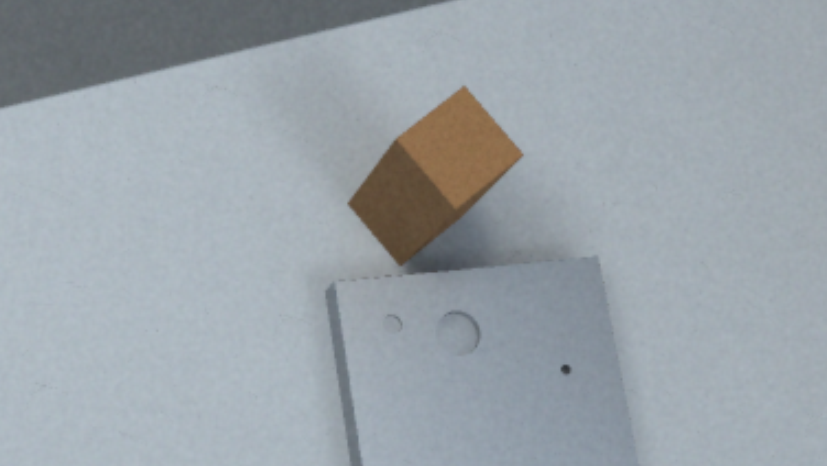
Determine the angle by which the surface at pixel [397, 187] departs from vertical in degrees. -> 0
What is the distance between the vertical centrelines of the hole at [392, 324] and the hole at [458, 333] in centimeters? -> 4
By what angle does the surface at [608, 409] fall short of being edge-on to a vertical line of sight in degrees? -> 90
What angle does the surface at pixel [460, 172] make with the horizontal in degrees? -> 0
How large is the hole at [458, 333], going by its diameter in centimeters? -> 3
